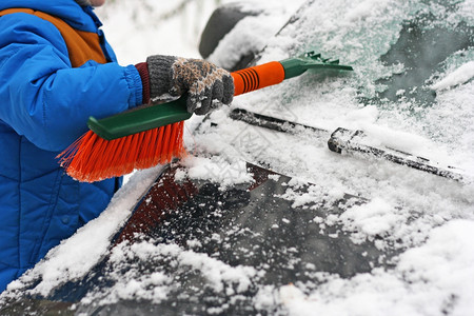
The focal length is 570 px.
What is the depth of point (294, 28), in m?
1.279
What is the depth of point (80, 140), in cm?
86.9
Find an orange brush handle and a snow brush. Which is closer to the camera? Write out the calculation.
Orange brush handle: pixel (257, 77), depth ≈ 105.1 cm
Snow brush: pixel (164, 125), depth ≈ 91.8 cm
Comparison: 91.8 < 105.1
Closer: snow brush
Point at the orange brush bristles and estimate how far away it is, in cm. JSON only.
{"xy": [122, 153], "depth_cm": 93.3}
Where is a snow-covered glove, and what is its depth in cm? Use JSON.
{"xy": [189, 81], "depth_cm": 91.2}
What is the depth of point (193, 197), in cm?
87.5
